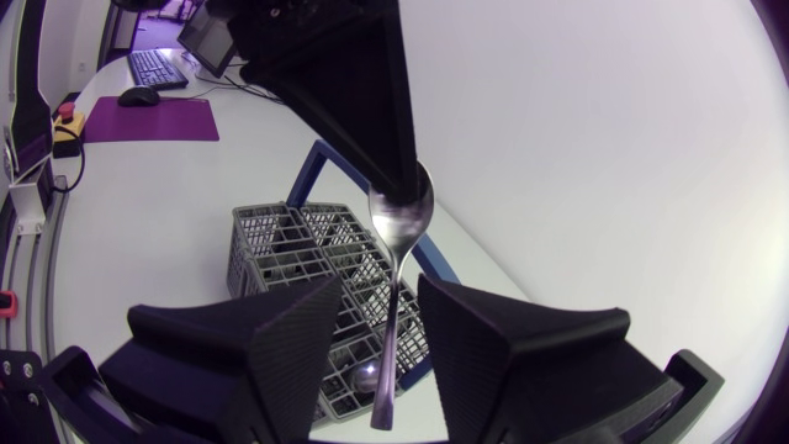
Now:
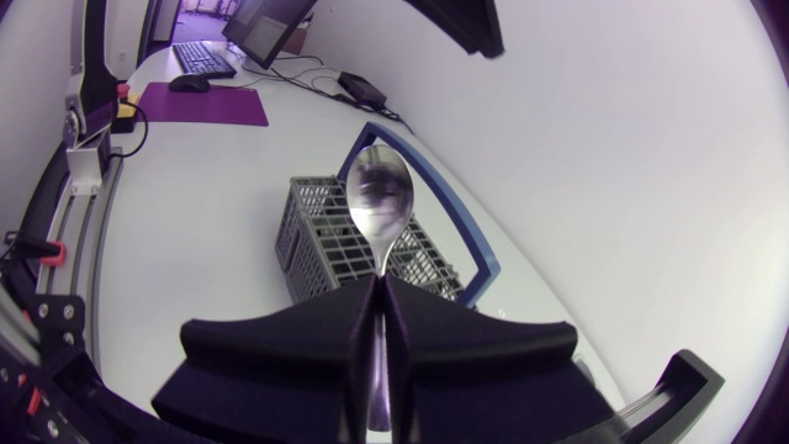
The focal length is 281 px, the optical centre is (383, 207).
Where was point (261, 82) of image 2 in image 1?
[215, 91]
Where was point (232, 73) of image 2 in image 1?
[184, 83]
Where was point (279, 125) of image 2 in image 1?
[230, 139]
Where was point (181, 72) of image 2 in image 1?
[133, 84]
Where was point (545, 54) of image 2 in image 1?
[511, 54]
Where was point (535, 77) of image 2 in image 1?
[501, 78]
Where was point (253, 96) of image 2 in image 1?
[204, 108]
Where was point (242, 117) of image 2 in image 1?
[192, 132]
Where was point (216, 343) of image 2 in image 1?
on the gripper
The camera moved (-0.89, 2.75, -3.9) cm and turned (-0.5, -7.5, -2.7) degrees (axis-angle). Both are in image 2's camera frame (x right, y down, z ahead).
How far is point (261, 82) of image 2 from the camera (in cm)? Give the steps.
Match in image 1: (215, 91)
Lens distortion: too large to triangulate
Depth ≈ 82.5 cm
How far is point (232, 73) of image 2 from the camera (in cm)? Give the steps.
Match in image 1: (184, 83)
Lens distortion: too large to triangulate
Depth ≈ 73.5 cm
